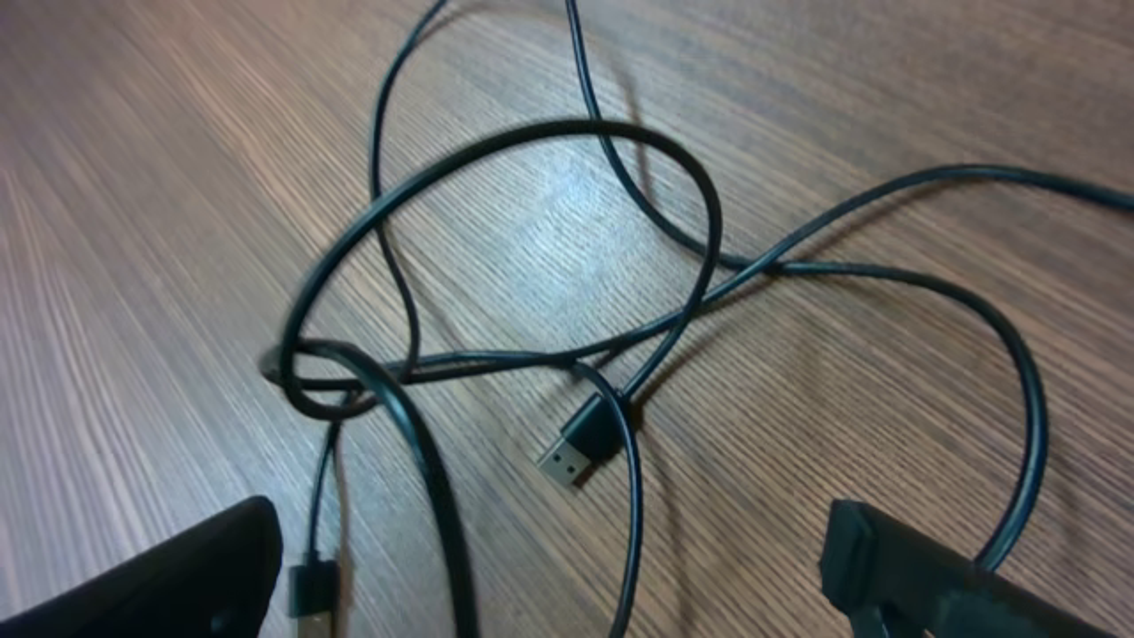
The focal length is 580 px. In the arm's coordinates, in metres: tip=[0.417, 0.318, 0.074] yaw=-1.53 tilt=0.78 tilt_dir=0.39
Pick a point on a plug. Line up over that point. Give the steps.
Plug: at (589, 442)
Going straight down, the gripper lands at: (652, 513)
Gap right in the image ~ -0.017 m
Gap up in the image ~ 0.021 m
Image right, in the arm's axes = (cos(yaw), sin(yaw)) = (cos(-1.53), sin(-1.53)) = (0.041, -0.999)
Image up, in the arm's axes = (-sin(yaw), cos(yaw)) = (0.999, 0.041)
Move = gap right * image right + gap up * image up = -0.017 * (0.041, -0.999) + 0.021 * (0.999, 0.041) = (0.020, 0.018) m
New position = tip + move = (0.417, 0.318) + (0.020, 0.018) = (0.437, 0.336) m
Length of the move = sqrt(0.020**2 + 0.018**2) = 0.027 m
Lined up to begin with (within 0.02 m)? 0.027 >= 0.02, so no
